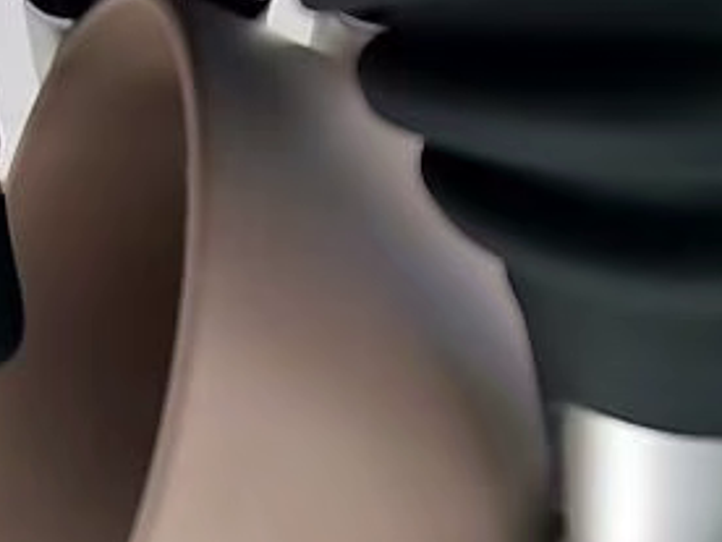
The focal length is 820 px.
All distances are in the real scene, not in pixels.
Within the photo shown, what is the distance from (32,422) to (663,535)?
0.112 meters

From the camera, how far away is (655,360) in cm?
7.3

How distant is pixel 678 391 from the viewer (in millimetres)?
74

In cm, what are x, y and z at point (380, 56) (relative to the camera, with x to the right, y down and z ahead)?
(0.1, -1.8, 7.2)

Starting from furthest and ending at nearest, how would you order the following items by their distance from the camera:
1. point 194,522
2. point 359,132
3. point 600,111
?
1. point 359,132
2. point 194,522
3. point 600,111

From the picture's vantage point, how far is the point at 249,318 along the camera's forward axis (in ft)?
0.289

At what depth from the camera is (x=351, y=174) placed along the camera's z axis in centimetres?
10.1

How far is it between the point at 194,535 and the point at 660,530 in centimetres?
4.7

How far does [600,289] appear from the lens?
69mm

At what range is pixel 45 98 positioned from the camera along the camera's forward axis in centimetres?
13.3

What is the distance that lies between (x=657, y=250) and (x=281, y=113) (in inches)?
1.96

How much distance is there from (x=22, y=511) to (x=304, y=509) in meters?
0.078

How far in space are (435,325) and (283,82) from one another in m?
0.036

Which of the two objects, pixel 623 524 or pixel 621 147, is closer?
pixel 621 147

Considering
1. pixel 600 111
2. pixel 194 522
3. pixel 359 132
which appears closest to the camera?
pixel 600 111

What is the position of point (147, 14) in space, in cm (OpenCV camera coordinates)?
(-2.9, -3.5, 11.1)

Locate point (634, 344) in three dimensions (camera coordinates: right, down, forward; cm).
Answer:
(2.2, 0.6, 7.3)

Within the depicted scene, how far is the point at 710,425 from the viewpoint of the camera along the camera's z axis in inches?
2.99

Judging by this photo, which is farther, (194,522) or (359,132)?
(359,132)

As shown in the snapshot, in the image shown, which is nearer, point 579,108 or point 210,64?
point 579,108

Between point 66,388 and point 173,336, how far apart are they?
0.024 meters

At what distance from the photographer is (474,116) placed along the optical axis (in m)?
0.066

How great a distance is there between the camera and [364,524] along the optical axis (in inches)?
3.71
